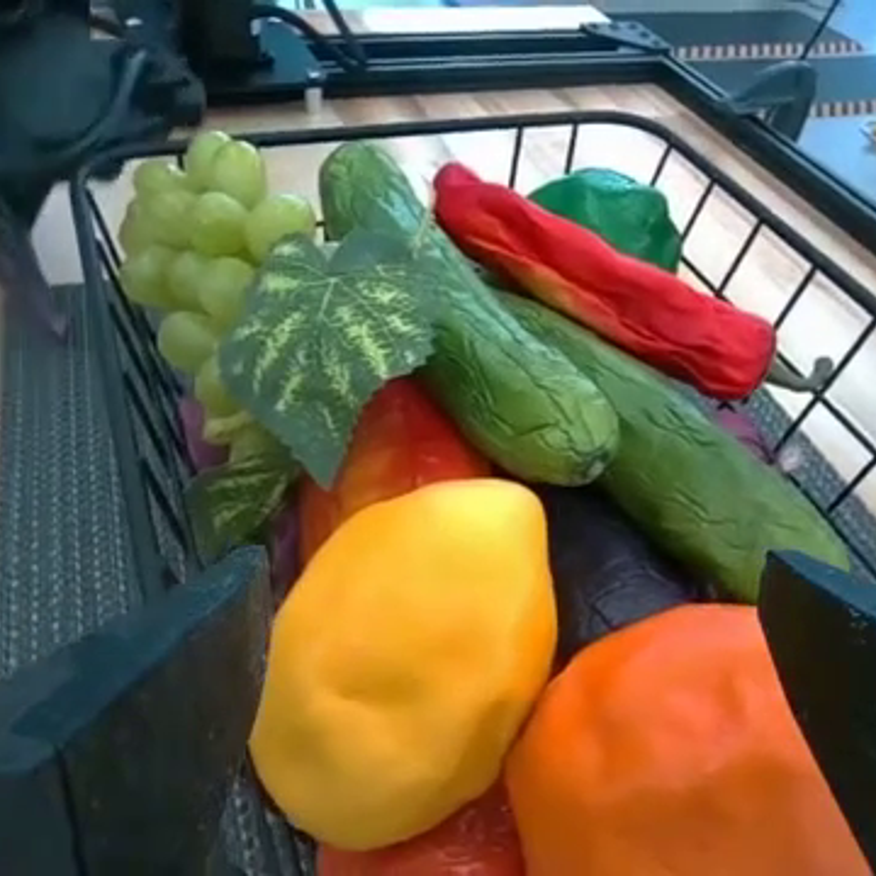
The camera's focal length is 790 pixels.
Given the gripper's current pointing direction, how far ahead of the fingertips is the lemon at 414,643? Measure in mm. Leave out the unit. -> 22
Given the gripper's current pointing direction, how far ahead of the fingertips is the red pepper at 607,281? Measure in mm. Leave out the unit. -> 157
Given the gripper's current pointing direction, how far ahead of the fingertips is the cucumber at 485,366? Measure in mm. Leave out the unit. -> 100
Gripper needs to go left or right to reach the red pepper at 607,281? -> right
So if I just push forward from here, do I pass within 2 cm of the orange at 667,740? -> no
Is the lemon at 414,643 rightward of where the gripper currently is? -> no
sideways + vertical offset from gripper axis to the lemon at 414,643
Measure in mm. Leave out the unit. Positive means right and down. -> (-18, 27)
